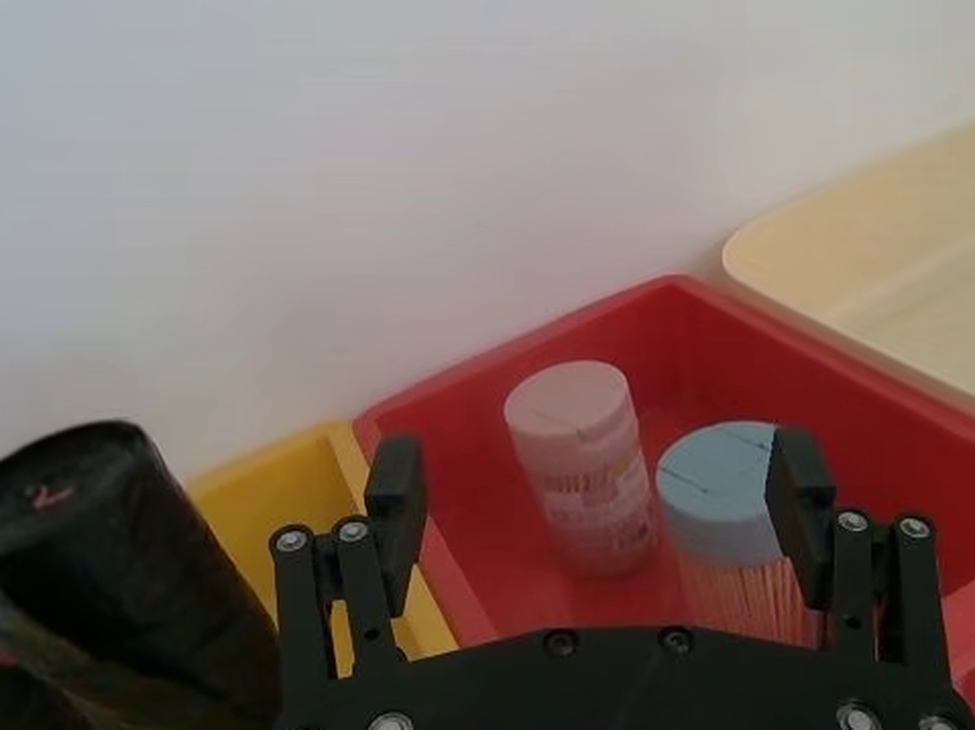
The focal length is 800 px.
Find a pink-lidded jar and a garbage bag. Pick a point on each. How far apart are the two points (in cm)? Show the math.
Pink-lidded jar: at (572, 450), depth ~ 29.8 cm
Garbage bag: at (119, 600), depth ~ 17.5 cm
Gap in the image plane ~ 10.3 cm
Depth gap = 29.8 - 17.5 = 12.3 cm
Distance = sqrt(gap in the image plane**2 + depth gap**2) = sqrt(10.3**2 + 12.3**2) = 16.0 cm
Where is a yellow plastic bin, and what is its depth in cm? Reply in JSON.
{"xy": [296, 478], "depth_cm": 35.6}
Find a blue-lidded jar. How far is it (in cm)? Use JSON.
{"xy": [723, 489], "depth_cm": 24.7}
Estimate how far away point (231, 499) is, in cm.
34.5
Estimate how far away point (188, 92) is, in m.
0.300
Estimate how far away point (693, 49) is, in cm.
38.8
